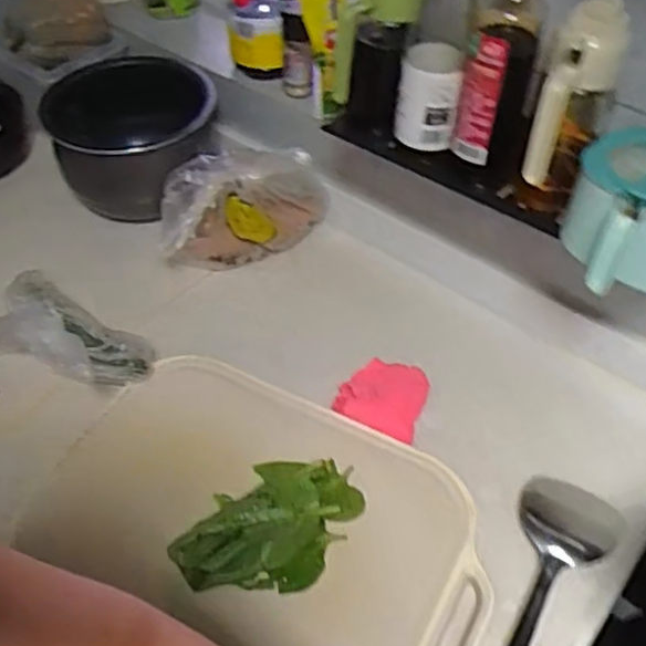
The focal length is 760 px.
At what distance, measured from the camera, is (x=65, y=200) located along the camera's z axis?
1.037m

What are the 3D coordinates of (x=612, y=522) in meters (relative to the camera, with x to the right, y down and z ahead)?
(0.285, 0.197, 0.751)

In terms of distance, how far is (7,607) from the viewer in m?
0.332

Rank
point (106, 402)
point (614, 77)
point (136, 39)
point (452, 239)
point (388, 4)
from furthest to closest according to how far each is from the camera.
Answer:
1. point (136, 39)
2. point (452, 239)
3. point (106, 402)
4. point (388, 4)
5. point (614, 77)

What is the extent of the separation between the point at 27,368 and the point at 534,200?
0.580 m

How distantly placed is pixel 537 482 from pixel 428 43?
0.455 meters

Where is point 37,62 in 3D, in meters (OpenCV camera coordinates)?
(-0.389, -0.354, 1.021)

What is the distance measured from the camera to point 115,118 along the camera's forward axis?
1.013m

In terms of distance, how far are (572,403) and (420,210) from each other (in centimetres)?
29.1

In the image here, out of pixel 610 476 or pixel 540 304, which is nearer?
pixel 610 476

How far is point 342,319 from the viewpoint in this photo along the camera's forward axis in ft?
3.176

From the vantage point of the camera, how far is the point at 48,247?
3.424 ft

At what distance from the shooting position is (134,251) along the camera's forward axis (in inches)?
40.19

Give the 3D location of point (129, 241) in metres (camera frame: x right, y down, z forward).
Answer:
(-0.263, -0.111, 1.025)

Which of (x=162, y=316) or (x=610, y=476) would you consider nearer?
(x=610, y=476)

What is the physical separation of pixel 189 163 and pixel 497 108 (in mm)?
385

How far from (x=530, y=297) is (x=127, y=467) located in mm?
496

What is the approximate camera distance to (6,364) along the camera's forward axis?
2.816ft

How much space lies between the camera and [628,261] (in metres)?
0.627

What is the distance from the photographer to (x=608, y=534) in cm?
74.2

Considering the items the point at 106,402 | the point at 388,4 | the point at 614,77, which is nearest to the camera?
the point at 614,77

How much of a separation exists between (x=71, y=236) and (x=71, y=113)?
167mm

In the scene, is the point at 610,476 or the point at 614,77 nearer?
the point at 614,77
